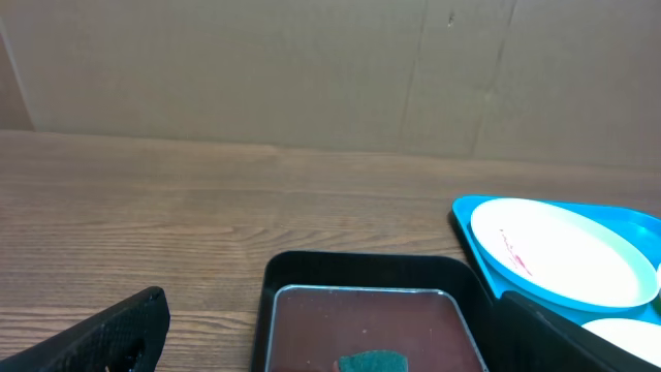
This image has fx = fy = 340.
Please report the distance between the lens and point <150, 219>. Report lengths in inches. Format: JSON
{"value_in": 15.5}

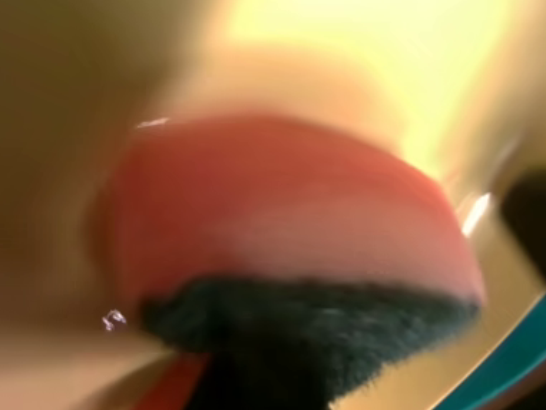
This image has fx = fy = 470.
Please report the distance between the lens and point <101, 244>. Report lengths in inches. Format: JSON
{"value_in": 3.3}

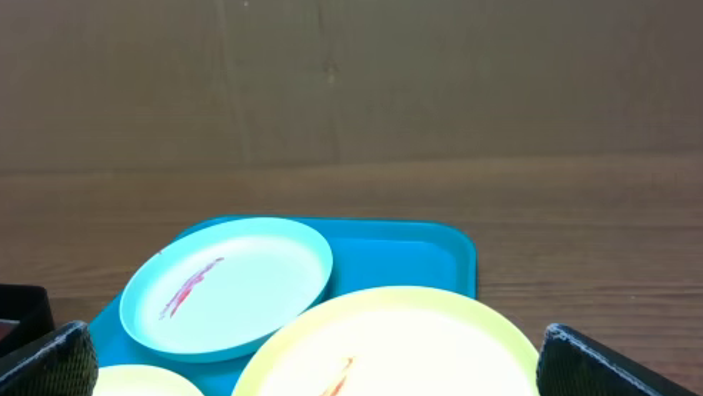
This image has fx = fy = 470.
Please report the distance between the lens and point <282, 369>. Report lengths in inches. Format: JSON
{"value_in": 12.3}

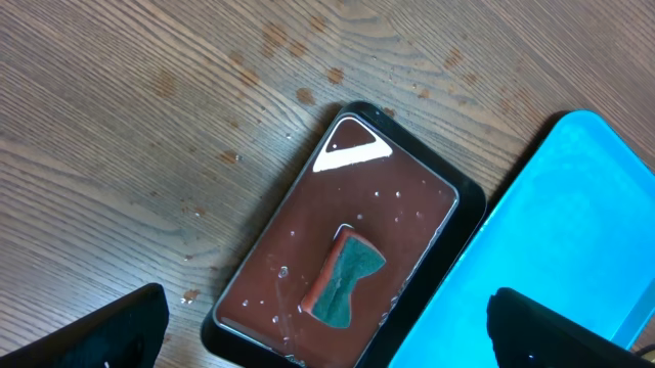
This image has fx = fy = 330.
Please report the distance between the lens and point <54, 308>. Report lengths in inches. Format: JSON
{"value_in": 11.7}

